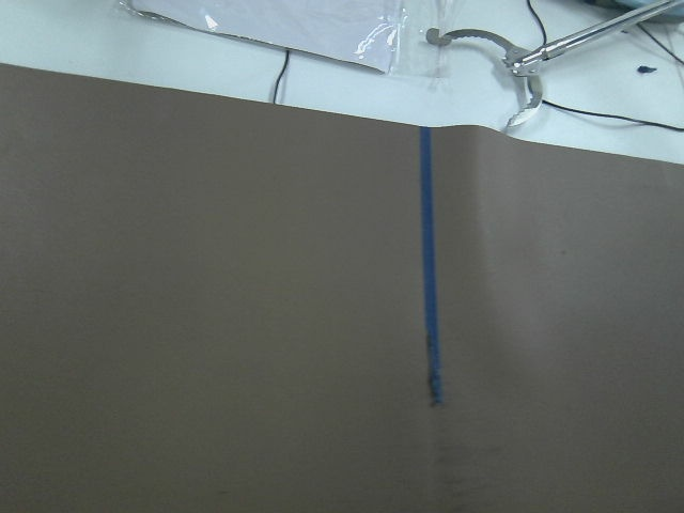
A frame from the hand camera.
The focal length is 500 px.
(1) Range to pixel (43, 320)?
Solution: 35.2 cm
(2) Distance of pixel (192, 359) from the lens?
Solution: 35.5 cm
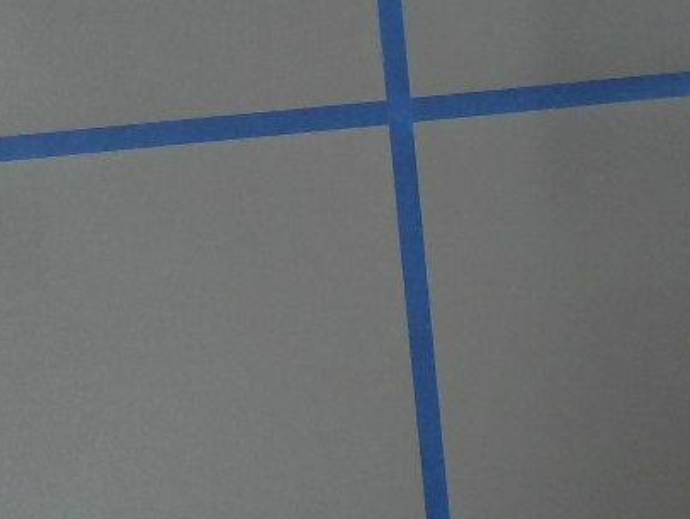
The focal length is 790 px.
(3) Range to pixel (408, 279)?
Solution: 33.1 cm
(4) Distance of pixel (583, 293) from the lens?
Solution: 33.1 cm
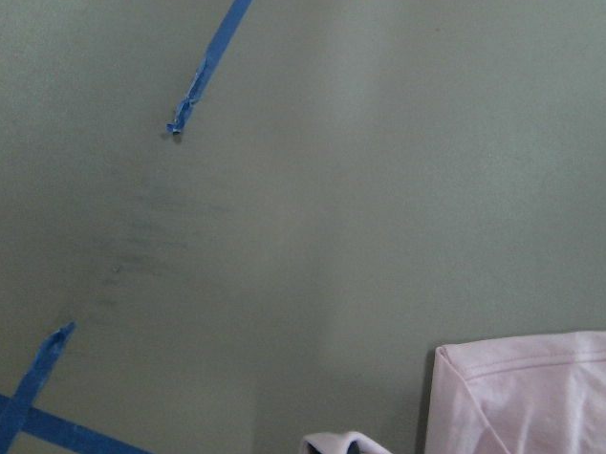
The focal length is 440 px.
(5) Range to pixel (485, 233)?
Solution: 24.3 cm
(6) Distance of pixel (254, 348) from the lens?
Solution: 20.9 cm
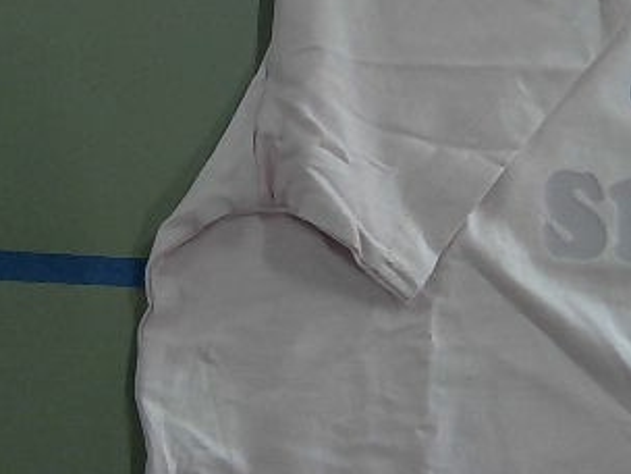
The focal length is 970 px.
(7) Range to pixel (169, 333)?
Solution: 33.1 cm
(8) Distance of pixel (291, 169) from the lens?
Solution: 34.9 cm
